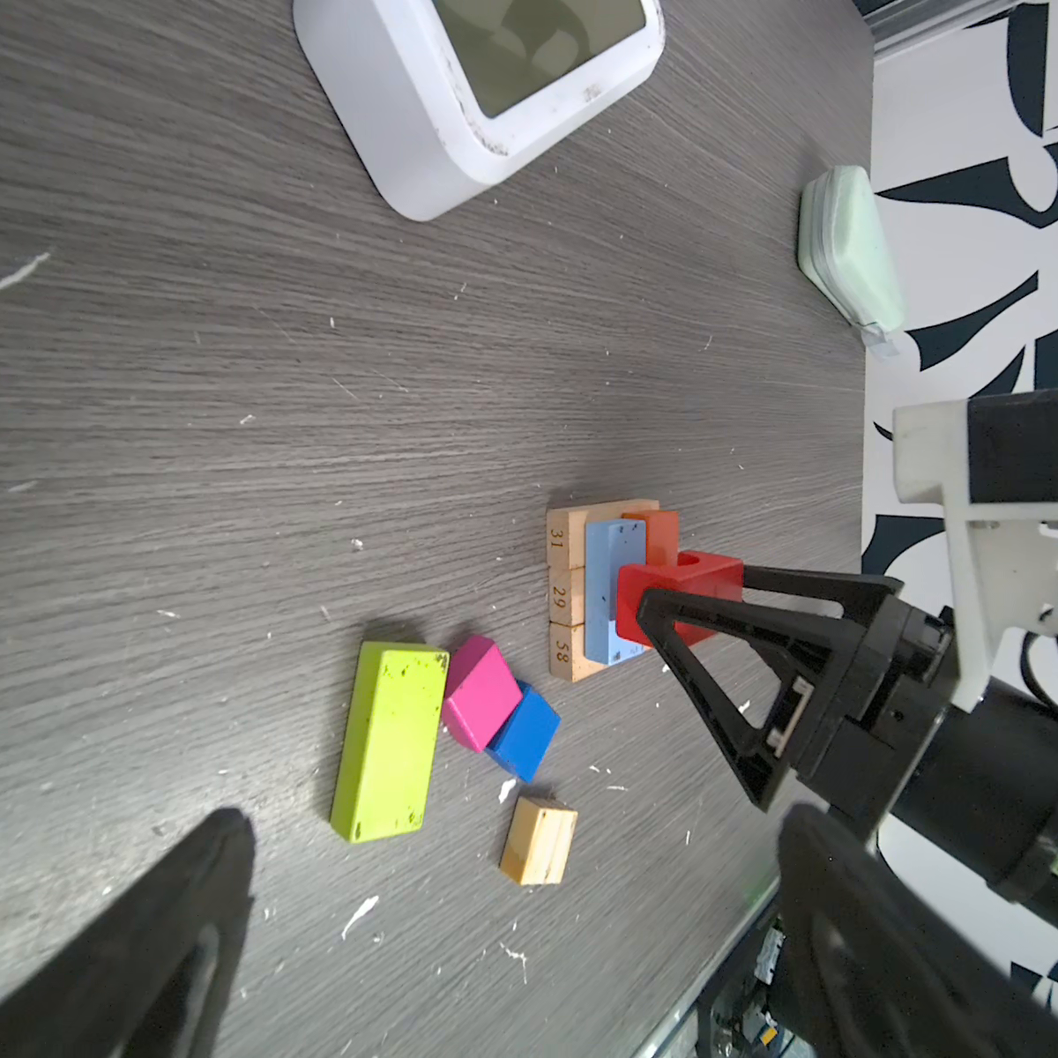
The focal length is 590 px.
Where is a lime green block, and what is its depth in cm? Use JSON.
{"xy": [378, 787], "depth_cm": 20.2}
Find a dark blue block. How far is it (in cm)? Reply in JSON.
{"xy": [519, 743], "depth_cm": 25.0}
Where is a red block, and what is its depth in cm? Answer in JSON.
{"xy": [702, 575], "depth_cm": 24.4}
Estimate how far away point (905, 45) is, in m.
0.63
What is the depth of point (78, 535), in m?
0.15
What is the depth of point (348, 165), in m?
0.20
